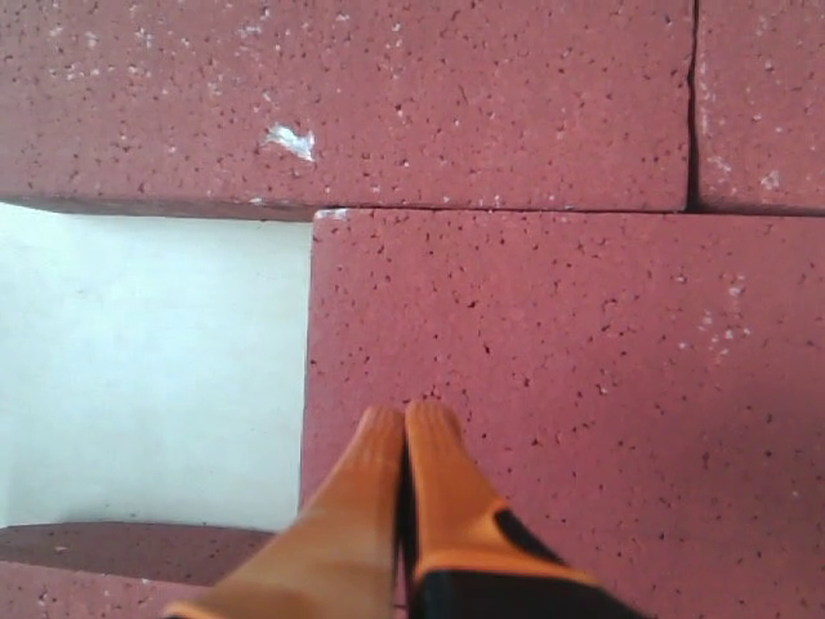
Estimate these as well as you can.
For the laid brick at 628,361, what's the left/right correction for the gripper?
right by 64 mm
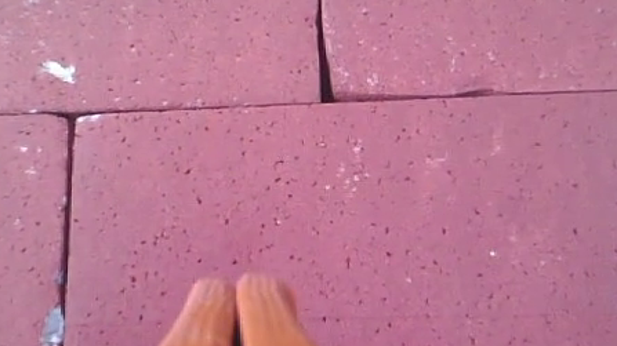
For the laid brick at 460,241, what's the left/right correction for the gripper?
right by 91 mm
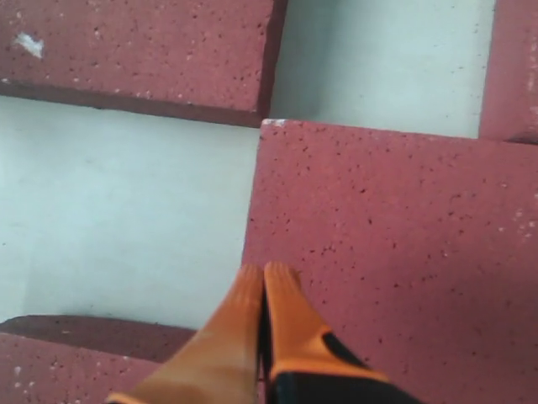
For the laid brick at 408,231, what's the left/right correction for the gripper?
right by 64 mm
